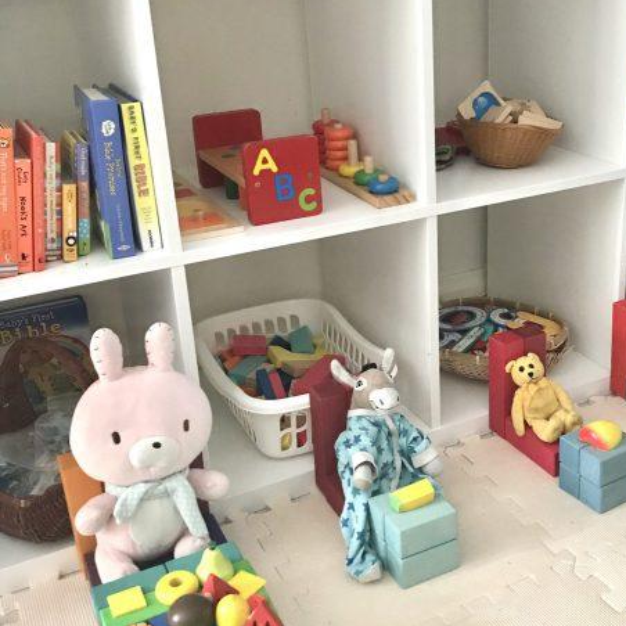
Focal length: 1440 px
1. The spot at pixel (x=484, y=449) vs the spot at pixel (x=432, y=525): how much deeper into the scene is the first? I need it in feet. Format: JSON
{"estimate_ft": 1.0}
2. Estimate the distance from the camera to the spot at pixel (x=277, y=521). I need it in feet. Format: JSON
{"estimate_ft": 6.3}
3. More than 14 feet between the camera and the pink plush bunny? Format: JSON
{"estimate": false}
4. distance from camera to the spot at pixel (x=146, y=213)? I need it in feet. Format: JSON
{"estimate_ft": 5.9}
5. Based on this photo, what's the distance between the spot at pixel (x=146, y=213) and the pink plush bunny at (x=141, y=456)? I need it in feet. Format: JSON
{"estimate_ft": 1.0}
